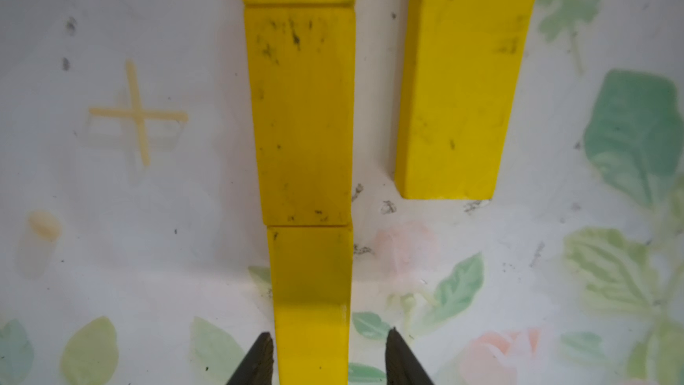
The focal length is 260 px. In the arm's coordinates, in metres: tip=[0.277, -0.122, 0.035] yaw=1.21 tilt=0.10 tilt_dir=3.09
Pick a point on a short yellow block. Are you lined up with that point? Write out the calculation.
Short yellow block: pixel (301, 40)
Where the gripper would land: (332, 328)
Offset right in the picture ≈ -0.008 m
Offset up in the picture ≈ 0.093 m
Picture right, in the arm's axes = (cos(yaw), sin(yaw)) = (cos(1.21), sin(1.21)) = (0.353, 0.936)
Picture up, in the arm's axes = (-sin(yaw), cos(yaw)) = (-0.936, 0.353)
Move = offset right * picture right + offset up * picture up = -0.008 * (0.353, 0.936) + 0.093 * (-0.936, 0.353) = (-0.090, 0.025) m
Target = tip + move = (0.277, -0.122) + (-0.090, 0.025) = (0.187, -0.097) m
Distance to move = sqrt((-0.090)^2 + 0.025^2) = 0.093 m
Lined up (within 0.02 m)? 0.093 >= 0.02, so no
